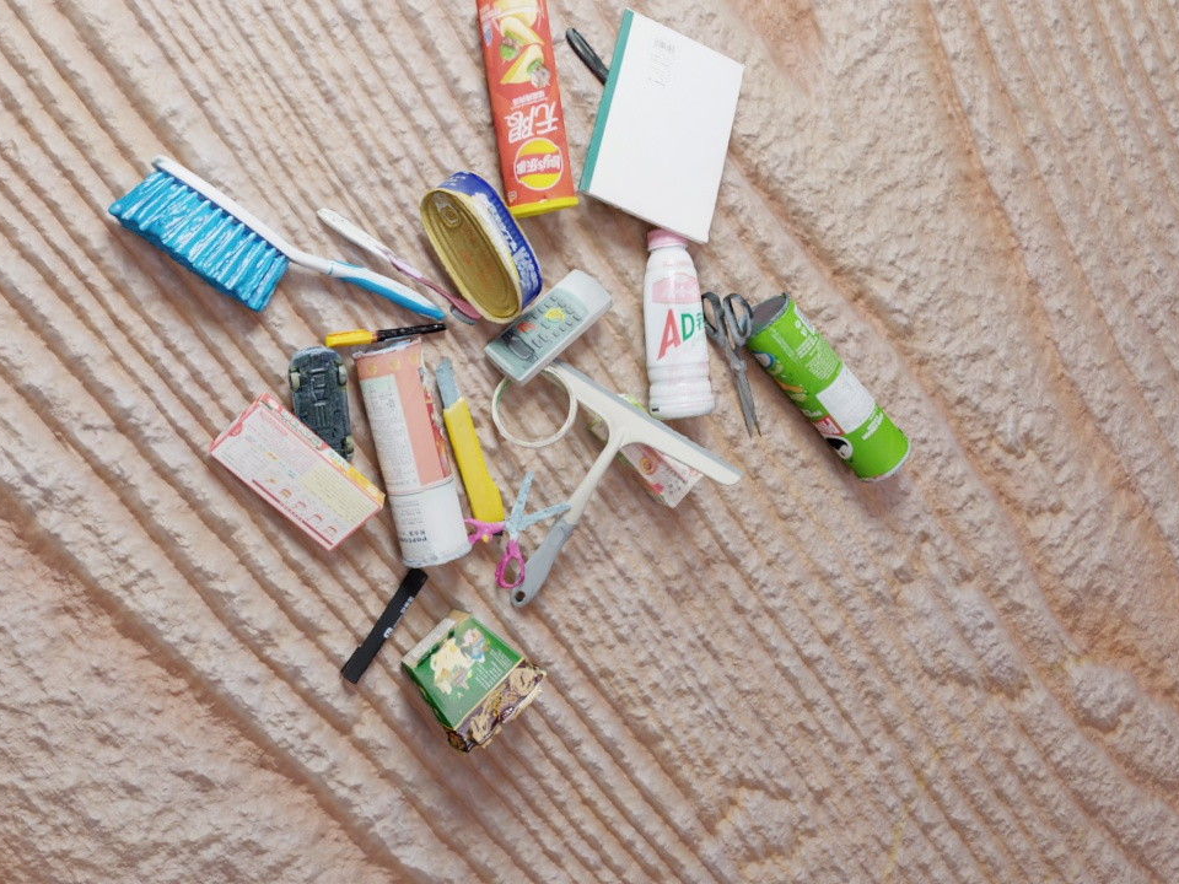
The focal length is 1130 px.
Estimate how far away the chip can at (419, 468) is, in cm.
109.9
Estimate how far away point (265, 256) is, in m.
1.02
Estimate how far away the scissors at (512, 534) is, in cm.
114.4
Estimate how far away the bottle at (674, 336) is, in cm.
117.6
